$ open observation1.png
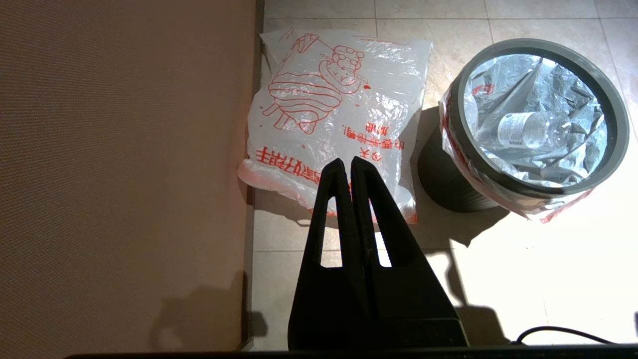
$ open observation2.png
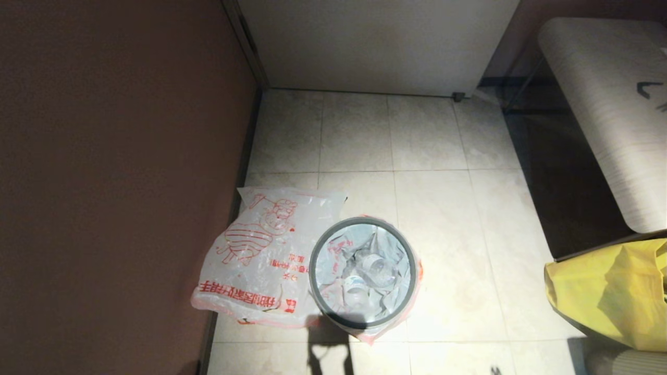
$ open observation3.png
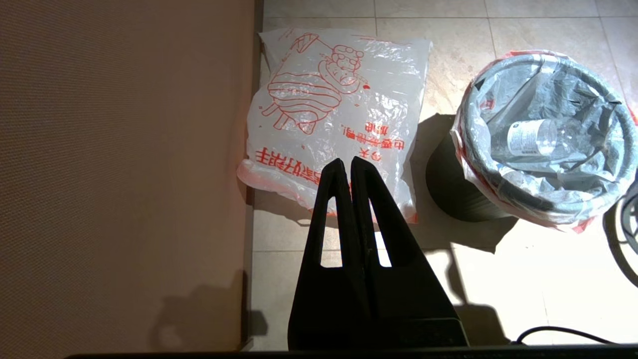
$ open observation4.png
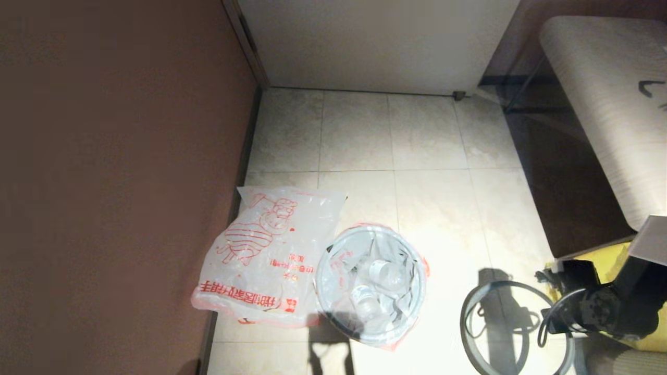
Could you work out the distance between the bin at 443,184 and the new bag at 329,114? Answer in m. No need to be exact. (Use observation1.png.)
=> 0.28 metres
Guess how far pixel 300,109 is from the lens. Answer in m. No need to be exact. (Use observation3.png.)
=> 0.67 metres
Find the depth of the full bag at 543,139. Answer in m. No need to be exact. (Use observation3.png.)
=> 0.57 metres
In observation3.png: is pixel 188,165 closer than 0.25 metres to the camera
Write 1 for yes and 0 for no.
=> 0
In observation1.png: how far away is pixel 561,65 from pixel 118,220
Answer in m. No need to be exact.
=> 0.66 metres
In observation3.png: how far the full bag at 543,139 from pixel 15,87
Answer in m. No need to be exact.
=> 0.68 metres
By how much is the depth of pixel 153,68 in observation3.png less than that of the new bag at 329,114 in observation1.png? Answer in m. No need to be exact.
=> 0.38 metres
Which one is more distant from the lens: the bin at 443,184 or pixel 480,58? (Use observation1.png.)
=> the bin at 443,184
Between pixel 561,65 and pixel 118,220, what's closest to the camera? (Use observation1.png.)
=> pixel 118,220
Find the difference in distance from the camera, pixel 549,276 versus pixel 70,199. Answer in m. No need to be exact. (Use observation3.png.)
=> 0.51 metres
